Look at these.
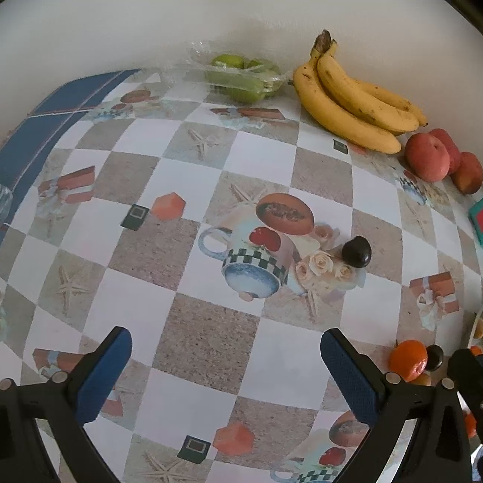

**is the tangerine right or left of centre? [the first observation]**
right

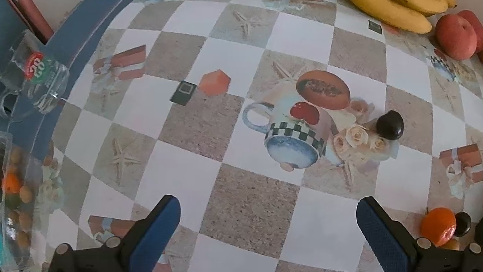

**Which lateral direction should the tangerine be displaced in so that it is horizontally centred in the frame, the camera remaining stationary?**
left

